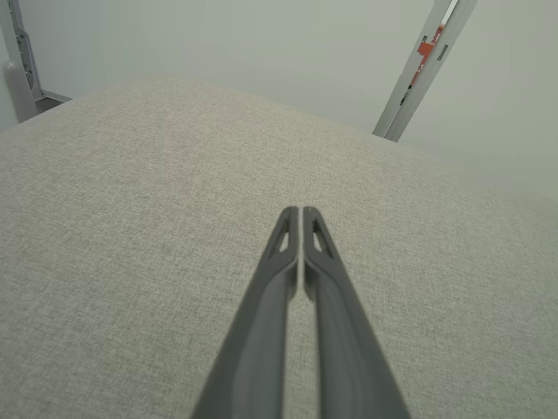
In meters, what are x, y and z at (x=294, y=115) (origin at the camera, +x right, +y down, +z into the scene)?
(0.023, -0.139, 0.413)

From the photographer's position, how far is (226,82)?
0.734 meters

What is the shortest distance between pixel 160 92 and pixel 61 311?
1.009 ft

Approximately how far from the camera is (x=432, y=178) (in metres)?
0.361

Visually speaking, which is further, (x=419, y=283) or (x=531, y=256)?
(x=531, y=256)

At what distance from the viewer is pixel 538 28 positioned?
542mm

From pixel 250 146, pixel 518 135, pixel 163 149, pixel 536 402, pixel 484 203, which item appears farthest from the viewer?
pixel 518 135

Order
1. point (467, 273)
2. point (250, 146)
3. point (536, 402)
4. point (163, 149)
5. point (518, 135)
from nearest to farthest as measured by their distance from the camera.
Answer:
point (536, 402) → point (467, 273) → point (163, 149) → point (250, 146) → point (518, 135)

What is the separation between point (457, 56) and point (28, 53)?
112.0cm

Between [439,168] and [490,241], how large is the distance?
14.8 centimetres

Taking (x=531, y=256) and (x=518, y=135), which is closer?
(x=531, y=256)

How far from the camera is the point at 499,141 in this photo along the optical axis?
70.9 cm

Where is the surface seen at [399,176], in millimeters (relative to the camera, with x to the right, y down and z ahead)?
(149, -41, 340)

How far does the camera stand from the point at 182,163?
264 mm

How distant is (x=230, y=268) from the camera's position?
0.648 feet

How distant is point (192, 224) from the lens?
21.6cm

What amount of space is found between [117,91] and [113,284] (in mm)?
297

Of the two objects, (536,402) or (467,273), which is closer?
(536,402)

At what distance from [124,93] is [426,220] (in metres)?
0.388

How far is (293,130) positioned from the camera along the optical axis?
1.206 ft

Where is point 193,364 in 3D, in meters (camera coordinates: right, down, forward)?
(-0.046, 0.084, 0.156)

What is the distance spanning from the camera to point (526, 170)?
74.4 centimetres

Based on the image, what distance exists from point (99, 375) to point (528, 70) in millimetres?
897
